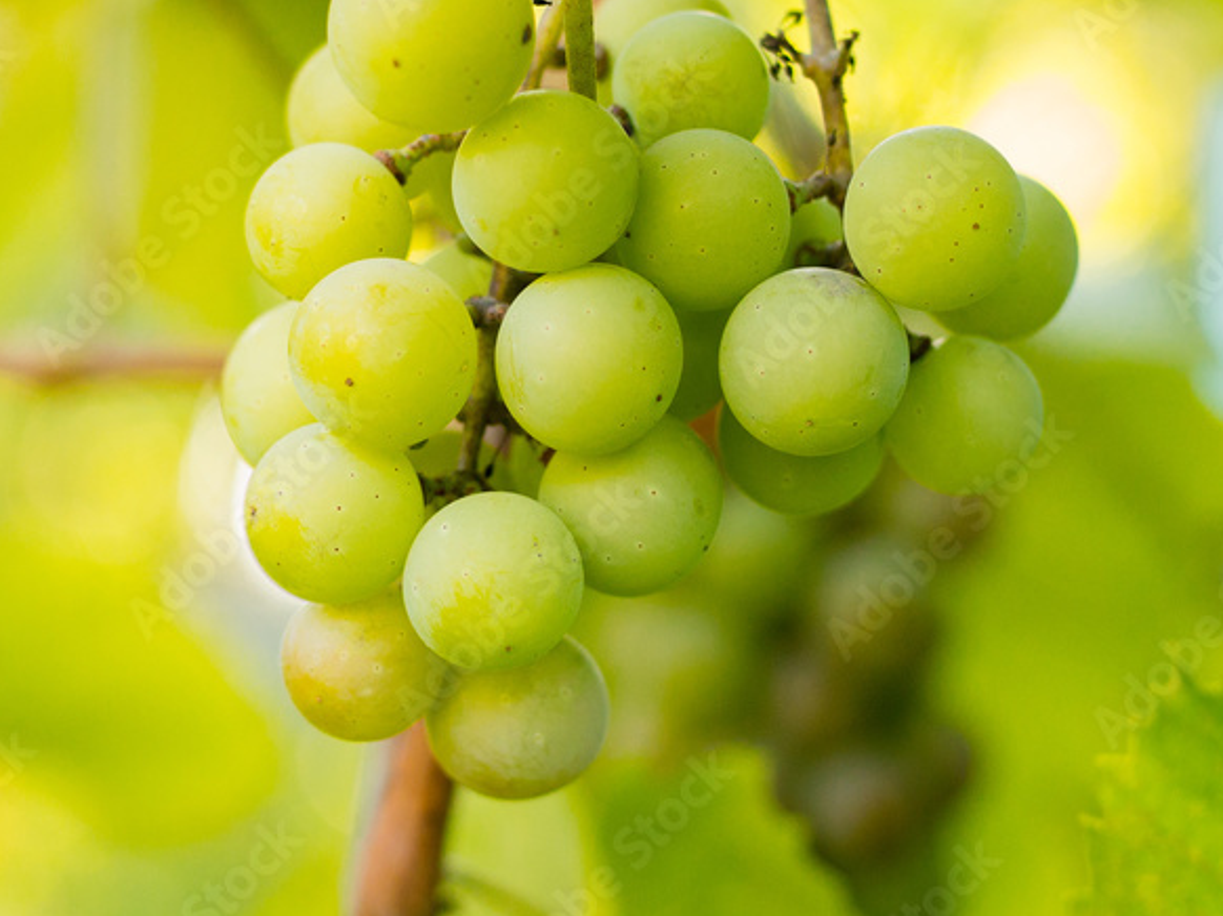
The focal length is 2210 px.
From the viewpoint of this photo, the grape bunch near <581, 343> is 16.9 centimetres away.
The estimated depth of the single grape near <431, 28> from the camera is 16.7 centimetres.
